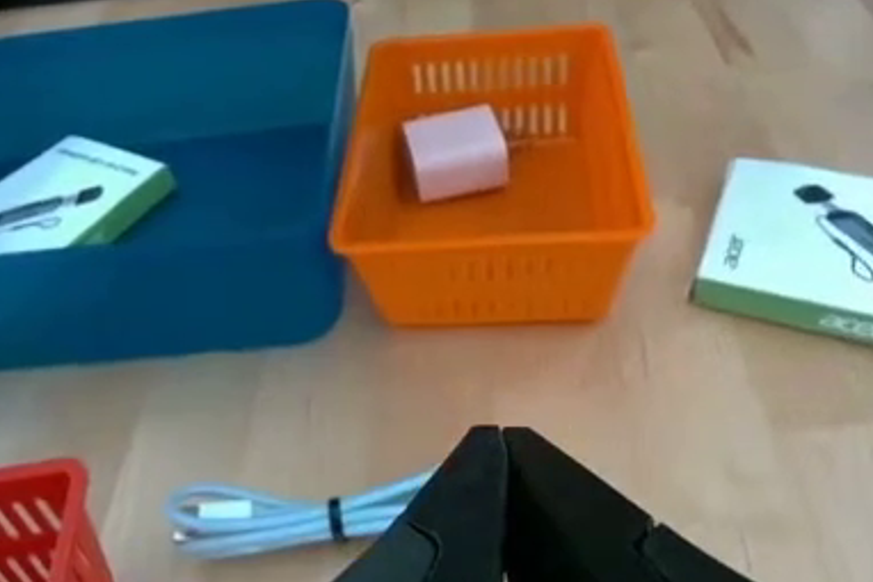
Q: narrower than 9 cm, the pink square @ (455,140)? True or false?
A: True.
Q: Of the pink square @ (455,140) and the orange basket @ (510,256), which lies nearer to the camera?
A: orange basket
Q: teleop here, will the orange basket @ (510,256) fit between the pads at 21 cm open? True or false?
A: True.
